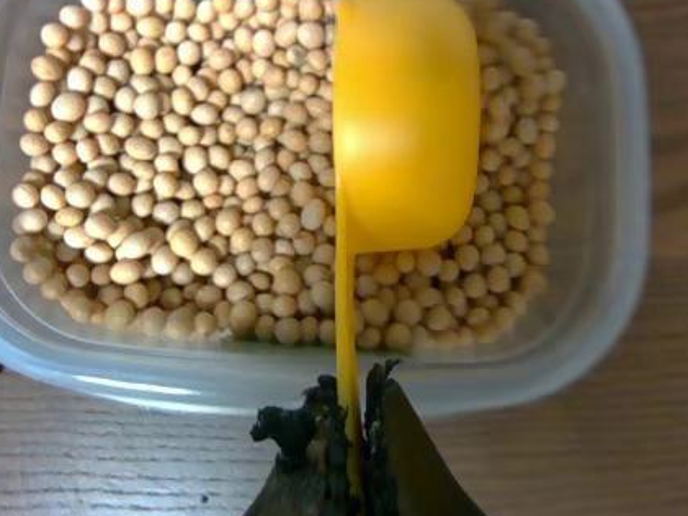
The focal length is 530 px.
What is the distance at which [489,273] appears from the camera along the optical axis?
142 mm

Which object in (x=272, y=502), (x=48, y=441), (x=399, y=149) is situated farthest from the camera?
(x=48, y=441)

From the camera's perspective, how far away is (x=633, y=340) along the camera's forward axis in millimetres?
196

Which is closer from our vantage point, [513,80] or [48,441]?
[513,80]

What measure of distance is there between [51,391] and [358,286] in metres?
0.117

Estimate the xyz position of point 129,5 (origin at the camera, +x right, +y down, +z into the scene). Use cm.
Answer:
(-5.6, -6.6, 13.5)

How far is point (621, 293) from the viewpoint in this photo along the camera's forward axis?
0.120 m

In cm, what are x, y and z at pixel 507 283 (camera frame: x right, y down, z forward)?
(4.4, 0.7, 14.2)

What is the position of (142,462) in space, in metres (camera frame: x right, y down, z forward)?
(-0.067, 0.069, 0.178)

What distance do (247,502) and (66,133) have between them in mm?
129

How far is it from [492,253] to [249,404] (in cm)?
7.4

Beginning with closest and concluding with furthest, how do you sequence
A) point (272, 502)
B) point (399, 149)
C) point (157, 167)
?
1. point (272, 502)
2. point (399, 149)
3. point (157, 167)

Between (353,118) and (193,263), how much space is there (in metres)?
0.056

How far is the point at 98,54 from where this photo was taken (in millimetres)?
133

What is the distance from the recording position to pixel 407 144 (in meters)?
0.110

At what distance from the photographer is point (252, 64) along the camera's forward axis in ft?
0.474

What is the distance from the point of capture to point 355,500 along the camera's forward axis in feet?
0.213

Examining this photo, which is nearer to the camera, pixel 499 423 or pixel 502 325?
pixel 502 325

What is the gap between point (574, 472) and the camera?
19.0cm

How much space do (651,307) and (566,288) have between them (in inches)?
3.54

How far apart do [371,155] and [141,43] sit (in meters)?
0.075

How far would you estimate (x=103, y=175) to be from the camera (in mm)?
131

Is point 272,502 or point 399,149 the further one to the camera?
point 399,149
